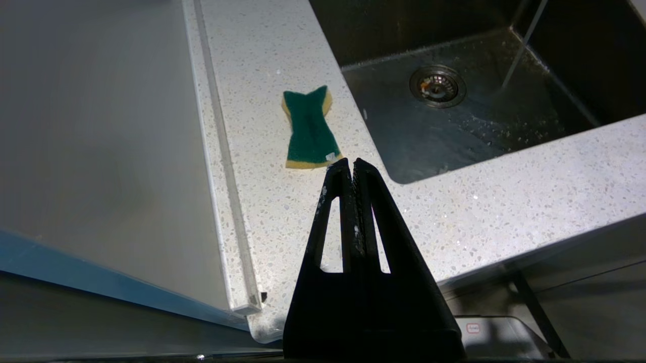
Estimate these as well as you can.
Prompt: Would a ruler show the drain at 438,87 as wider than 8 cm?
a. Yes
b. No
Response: a

